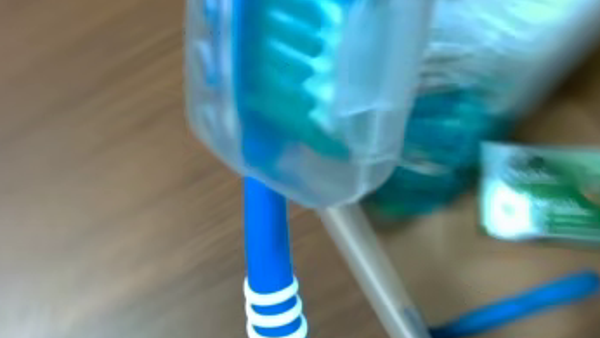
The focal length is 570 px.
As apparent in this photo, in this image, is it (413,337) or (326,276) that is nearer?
(413,337)

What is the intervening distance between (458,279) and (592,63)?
0.152 m

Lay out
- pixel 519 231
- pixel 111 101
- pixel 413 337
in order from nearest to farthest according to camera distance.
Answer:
pixel 413 337 → pixel 519 231 → pixel 111 101

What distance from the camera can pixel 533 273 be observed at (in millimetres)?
335

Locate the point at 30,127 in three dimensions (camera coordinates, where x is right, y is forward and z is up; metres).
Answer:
(-0.189, 0.392, 0.029)

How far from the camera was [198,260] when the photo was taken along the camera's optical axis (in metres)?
0.353

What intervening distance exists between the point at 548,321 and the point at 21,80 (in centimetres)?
38.6

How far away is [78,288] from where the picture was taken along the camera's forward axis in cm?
35.3

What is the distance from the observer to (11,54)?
0.412 meters

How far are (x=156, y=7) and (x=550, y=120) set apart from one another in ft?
0.936

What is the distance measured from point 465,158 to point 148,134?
0.221 metres

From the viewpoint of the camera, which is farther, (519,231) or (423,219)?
(423,219)

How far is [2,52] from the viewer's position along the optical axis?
0.413 m

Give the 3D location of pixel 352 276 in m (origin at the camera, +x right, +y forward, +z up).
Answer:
(0.032, 0.343, -0.066)

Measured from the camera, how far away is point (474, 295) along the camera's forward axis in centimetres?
33.4

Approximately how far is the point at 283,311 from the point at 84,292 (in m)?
0.310

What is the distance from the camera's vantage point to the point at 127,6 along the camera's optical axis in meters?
0.417

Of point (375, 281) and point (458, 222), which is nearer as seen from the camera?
point (375, 281)

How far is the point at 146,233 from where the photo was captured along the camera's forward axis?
0.361 metres

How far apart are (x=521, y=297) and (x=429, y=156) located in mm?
132

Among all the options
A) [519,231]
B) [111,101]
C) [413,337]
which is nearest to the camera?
[413,337]

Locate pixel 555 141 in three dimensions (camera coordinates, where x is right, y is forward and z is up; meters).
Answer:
(0.163, 0.358, 0.018)

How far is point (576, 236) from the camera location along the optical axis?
31.6cm
